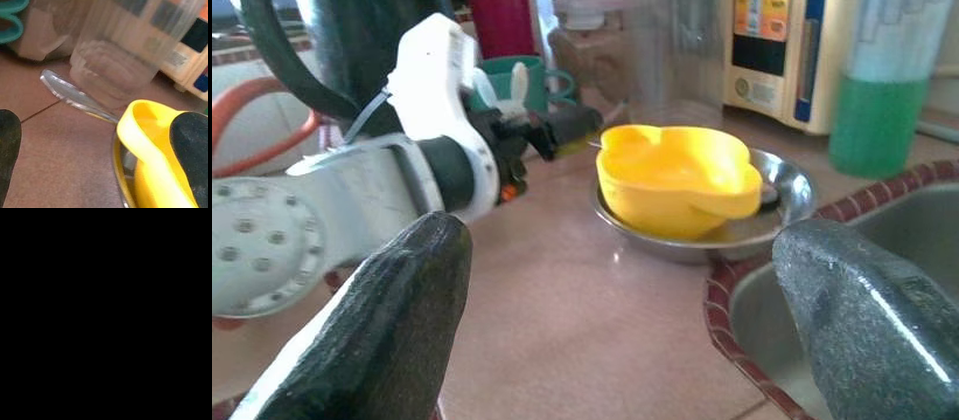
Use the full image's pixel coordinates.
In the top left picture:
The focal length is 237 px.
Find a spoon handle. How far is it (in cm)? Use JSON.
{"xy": [69, 94], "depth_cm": 23.6}
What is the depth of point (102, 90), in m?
0.243
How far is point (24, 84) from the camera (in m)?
0.222
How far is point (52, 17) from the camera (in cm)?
20.7
